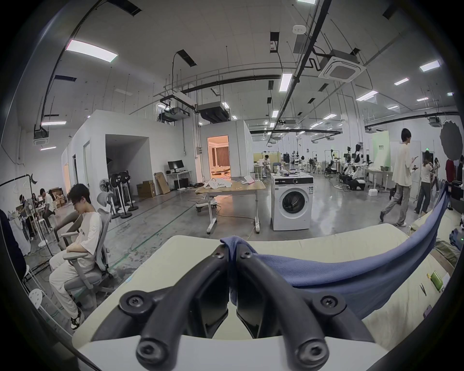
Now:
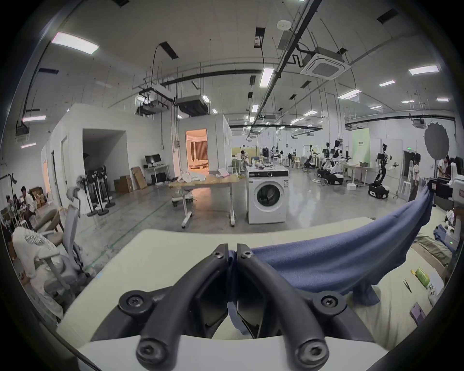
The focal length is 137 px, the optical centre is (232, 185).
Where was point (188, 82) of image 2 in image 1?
[208, 89]
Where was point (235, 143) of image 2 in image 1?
[255, 149]
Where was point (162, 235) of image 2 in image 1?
[193, 241]
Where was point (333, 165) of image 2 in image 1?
[354, 170]
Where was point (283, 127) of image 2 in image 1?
[303, 132]
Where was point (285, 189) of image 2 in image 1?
[310, 196]
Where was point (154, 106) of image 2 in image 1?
[176, 113]
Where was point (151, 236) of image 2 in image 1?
[181, 241]
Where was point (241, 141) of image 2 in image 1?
[262, 147]
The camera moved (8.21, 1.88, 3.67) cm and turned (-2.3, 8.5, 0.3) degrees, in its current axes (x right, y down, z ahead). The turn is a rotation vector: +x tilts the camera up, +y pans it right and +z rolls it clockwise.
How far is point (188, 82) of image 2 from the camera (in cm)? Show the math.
In image 1: (208, 89)
Lens distortion: too large to triangulate
Depth by eye ≈ 572.5 cm
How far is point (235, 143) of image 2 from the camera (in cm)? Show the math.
In image 1: (255, 149)
Lens distortion: small
Without the rotation = (255, 149) rotated by (2.3, -8.5, -0.3) degrees = (234, 144)
Disparity in x = 234 - 235 = -1 px, too small to triangulate
Depth by eye ≈ 789.3 cm
